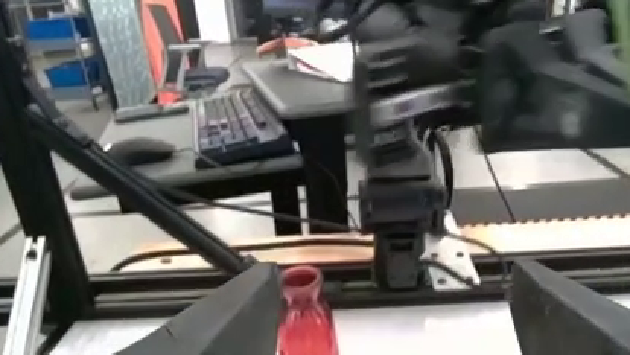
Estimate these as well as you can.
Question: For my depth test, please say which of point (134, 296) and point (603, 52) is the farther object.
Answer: Point (134, 296)

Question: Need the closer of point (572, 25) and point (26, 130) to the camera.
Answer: Point (572, 25)

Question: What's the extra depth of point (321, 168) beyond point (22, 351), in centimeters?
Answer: 34.8 cm

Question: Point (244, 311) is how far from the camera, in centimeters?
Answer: 8.0 cm

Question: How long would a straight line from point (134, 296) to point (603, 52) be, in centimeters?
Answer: 52.3 cm

